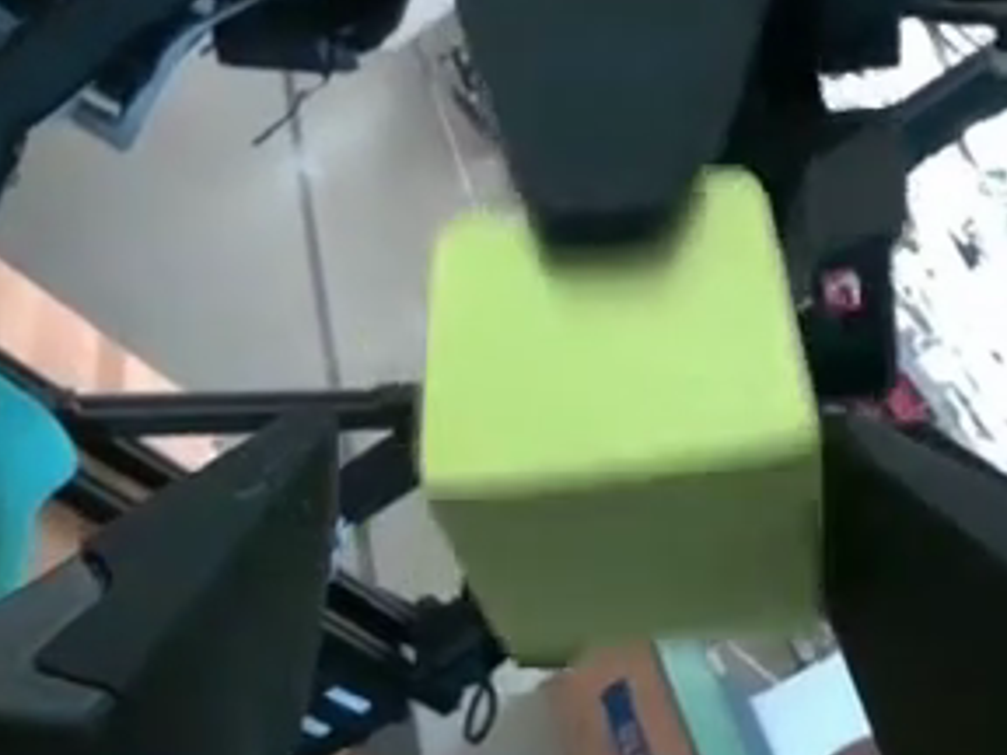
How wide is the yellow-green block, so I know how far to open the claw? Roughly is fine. 3cm.
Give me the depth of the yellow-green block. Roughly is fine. 9cm.
